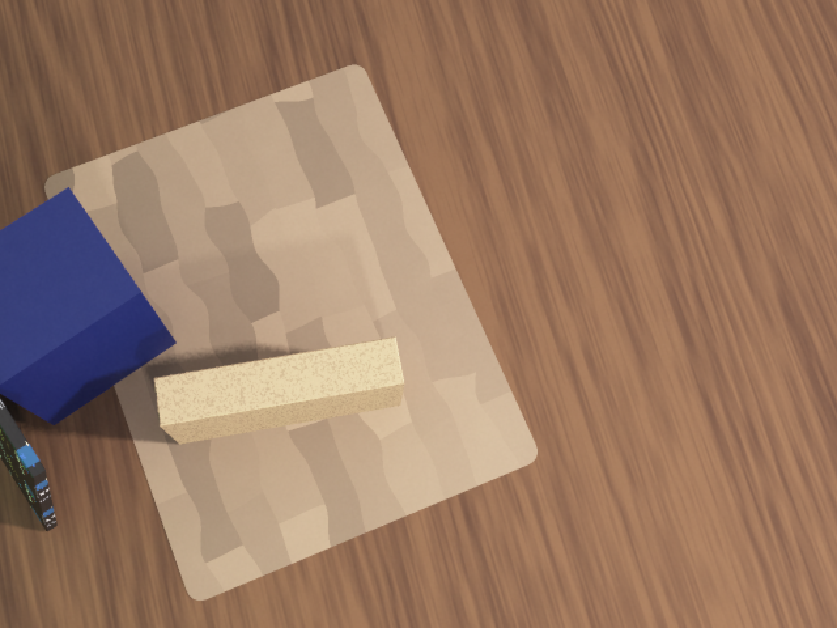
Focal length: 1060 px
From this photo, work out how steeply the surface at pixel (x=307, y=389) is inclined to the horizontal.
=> roughly 0 deg
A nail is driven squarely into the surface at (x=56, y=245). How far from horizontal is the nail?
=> roughly 90 deg
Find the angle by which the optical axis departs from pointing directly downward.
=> roughly 16 deg
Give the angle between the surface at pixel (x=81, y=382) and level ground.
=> roughly 90 deg
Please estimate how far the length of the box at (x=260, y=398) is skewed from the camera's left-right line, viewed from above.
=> roughly 11 deg
